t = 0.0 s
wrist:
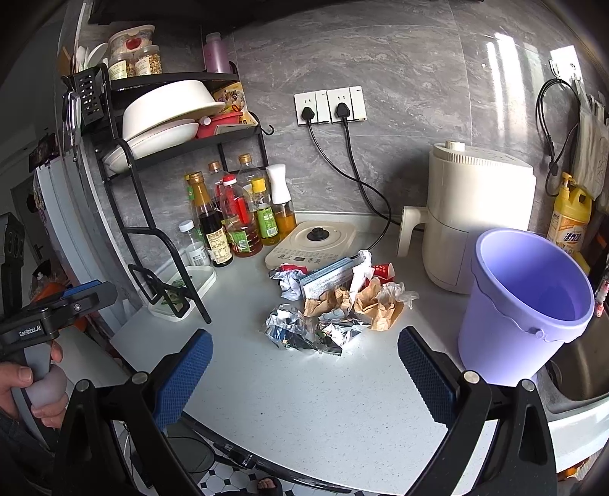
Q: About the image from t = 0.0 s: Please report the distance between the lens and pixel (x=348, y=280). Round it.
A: around 17 in
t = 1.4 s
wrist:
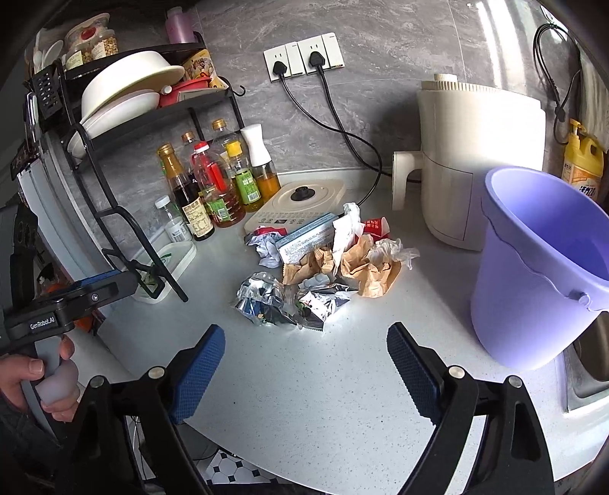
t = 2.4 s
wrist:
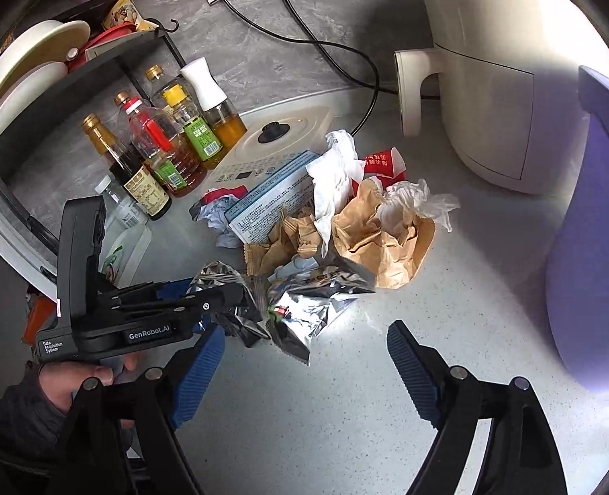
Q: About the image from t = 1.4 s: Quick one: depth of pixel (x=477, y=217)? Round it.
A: around 10 in
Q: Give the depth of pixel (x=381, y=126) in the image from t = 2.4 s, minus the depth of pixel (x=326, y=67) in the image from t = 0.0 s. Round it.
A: -4 in
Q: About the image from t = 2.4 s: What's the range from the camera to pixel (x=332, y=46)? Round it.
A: around 12 in
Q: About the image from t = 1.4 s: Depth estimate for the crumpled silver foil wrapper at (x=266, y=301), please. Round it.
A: around 12 in
